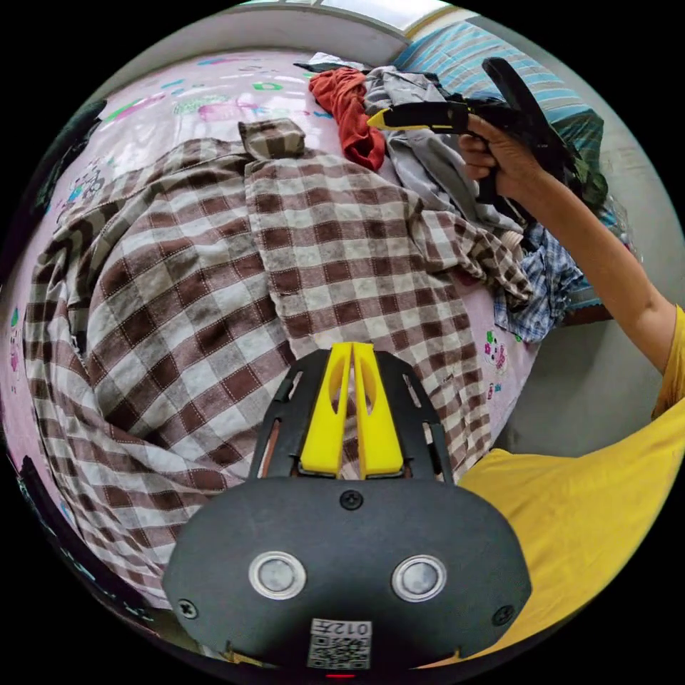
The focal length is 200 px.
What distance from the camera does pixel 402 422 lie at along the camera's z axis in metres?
0.075

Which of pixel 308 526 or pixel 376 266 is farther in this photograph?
pixel 376 266

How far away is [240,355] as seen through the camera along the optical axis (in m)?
0.198

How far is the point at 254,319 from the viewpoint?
208mm

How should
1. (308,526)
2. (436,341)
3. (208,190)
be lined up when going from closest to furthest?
(308,526) < (208,190) < (436,341)

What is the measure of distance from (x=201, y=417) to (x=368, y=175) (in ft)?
1.352

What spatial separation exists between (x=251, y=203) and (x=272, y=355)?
200 mm

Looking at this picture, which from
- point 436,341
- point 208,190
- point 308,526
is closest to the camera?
point 308,526

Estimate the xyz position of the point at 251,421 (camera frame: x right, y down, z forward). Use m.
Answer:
(-0.101, 0.077, 0.193)

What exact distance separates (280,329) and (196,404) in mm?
127

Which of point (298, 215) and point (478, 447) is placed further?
point (478, 447)

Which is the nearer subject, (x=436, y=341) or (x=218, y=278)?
(x=218, y=278)

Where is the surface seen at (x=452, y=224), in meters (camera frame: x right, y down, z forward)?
(0.210, -0.245, 0.316)

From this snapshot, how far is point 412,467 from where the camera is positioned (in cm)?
6.0

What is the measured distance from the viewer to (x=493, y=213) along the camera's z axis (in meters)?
0.365

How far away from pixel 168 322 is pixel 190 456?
14.8cm

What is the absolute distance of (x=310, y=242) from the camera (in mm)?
232

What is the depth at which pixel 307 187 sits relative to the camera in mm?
222

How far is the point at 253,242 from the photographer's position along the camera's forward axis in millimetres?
210

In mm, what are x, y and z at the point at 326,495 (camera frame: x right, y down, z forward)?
(-5, 41, 47)

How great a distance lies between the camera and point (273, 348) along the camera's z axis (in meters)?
0.216

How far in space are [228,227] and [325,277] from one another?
5.57 inches

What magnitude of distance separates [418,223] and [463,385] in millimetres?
311
